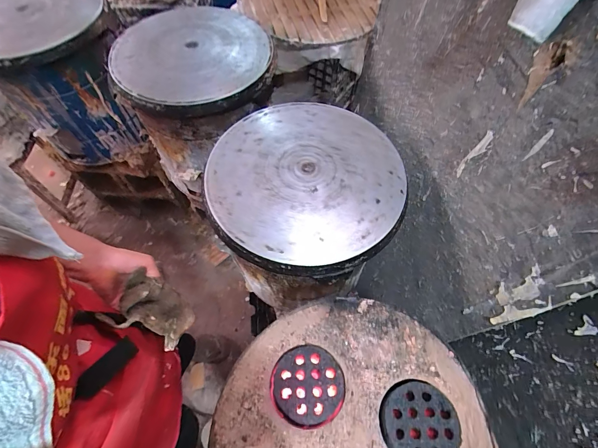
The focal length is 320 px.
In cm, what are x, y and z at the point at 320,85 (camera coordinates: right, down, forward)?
(9.5, -60.3, 138.5)

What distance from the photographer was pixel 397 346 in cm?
47.0

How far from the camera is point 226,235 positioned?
0.55 meters

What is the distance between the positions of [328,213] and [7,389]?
45.7 cm

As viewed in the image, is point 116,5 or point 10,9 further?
point 116,5

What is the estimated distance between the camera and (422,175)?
28.16 inches

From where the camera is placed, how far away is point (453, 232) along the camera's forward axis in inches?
24.14

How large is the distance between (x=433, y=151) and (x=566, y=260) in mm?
332

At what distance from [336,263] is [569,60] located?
393 millimetres

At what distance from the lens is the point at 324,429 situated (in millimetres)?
436

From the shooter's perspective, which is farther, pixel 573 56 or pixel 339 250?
pixel 339 250

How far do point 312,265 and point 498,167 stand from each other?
327mm

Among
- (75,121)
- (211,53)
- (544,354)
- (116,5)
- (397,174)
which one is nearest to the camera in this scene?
(544,354)

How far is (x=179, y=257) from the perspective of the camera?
1.52 m

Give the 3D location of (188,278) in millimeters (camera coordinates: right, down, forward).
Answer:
(-518, 254, 1496)

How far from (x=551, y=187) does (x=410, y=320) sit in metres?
0.26

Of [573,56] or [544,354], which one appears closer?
[573,56]

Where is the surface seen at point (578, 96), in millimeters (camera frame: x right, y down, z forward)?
(316, -145, 361)

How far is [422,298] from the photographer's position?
76.9 centimetres

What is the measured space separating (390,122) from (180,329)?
698mm

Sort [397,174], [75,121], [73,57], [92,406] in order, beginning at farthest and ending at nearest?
[75,121] > [73,57] > [397,174] > [92,406]

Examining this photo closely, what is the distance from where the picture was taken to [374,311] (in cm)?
49.0

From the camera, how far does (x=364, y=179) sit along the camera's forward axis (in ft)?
1.96
